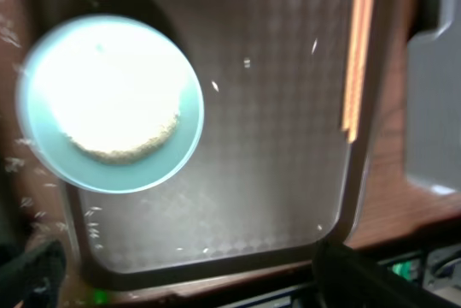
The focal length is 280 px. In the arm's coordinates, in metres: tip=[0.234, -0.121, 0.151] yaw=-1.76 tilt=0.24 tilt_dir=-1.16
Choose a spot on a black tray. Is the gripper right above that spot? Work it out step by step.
Black tray: at (261, 197)
Going straight down, the gripper lands at: (155, 138)
Offset right in the picture ~ 0.108 m
Offset up in the picture ~ -0.070 m
Picture right, in the arm's axes = (cos(yaw), sin(yaw)) = (cos(-1.76), sin(-1.76)) = (-0.188, -0.982)
Picture up, in the arm's axes = (-sin(yaw), cos(yaw)) = (0.982, -0.188)
Move = offset right * picture right + offset up * picture up = 0.108 * (-0.188, -0.982) + (-0.070) * (0.982, -0.188) = (-0.089, -0.093) m
Goal = tip + move = (0.234, -0.121) + (-0.089, -0.093) = (0.145, -0.214) m
Length of the move = sqrt((-0.089)**2 + (-0.093)**2) = 0.129 m
Lined up (within 0.02 m)? 0.129 >= 0.02, so no
